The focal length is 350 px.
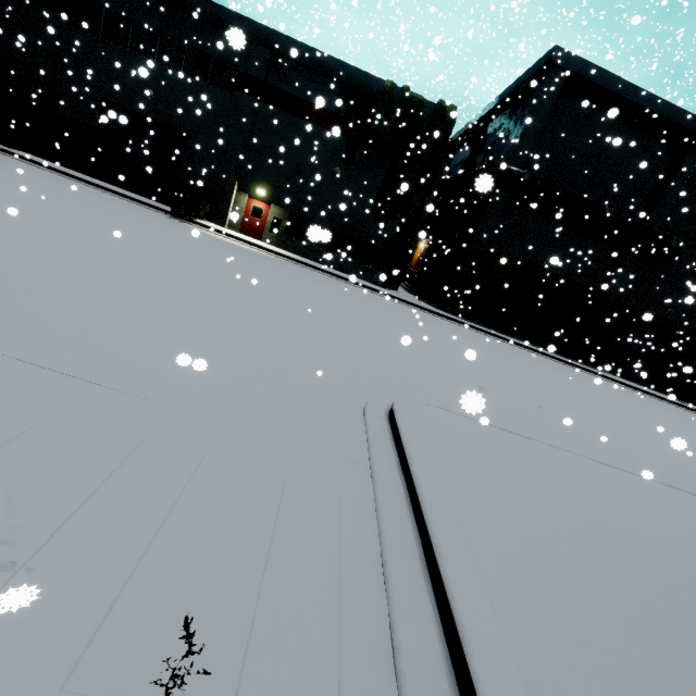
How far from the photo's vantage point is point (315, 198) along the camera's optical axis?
21797 millimetres

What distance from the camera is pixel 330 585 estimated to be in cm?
264

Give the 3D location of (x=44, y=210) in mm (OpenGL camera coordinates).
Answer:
(-9021, 4083, -10328)

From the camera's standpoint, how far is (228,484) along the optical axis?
125 inches

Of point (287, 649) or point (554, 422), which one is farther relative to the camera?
point (554, 422)

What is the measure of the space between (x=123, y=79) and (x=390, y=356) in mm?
23175

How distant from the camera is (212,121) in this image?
20406 mm

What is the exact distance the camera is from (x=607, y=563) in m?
3.71

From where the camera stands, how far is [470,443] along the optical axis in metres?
5.31

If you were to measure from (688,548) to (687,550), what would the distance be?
0.38 feet

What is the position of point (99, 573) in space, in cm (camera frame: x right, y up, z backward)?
(-154, -140, -216)

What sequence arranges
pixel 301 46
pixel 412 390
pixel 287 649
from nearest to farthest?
pixel 287 649 < pixel 412 390 < pixel 301 46

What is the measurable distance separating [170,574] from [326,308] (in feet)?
33.2

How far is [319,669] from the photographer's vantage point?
212 centimetres

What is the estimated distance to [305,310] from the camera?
34.6 feet

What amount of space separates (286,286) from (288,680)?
1196cm

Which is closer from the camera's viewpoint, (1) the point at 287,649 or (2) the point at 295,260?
(1) the point at 287,649

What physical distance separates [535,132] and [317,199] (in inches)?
537

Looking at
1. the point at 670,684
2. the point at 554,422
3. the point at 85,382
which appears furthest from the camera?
the point at 554,422

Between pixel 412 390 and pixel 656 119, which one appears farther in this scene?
pixel 656 119

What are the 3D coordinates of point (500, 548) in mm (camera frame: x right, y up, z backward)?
(1462, -1920, -3330)

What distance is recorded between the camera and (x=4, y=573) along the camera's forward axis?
78.2 inches

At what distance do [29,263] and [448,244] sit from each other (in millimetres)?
27645
